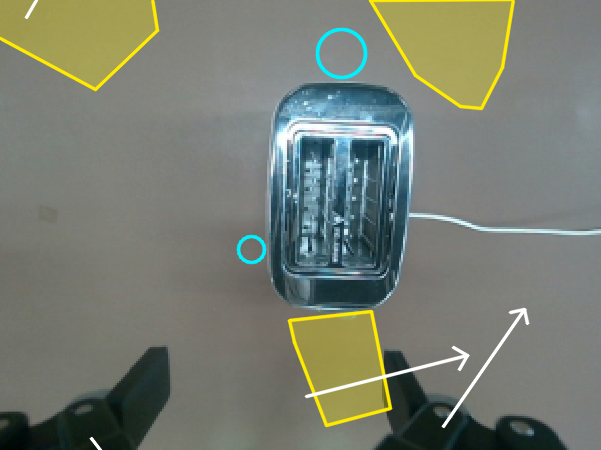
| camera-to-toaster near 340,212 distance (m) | 0.399 |
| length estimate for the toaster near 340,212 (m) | 0.247 |
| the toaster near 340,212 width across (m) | 0.155 |
